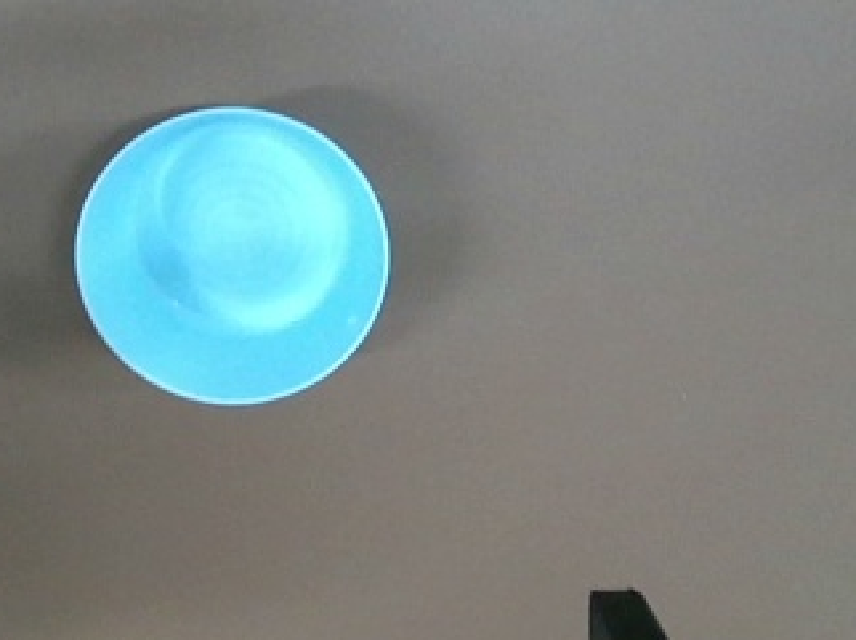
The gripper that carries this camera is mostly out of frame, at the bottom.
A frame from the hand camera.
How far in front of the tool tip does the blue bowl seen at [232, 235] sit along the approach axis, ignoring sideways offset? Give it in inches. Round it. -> 11 inches
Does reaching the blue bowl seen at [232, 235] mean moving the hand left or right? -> left
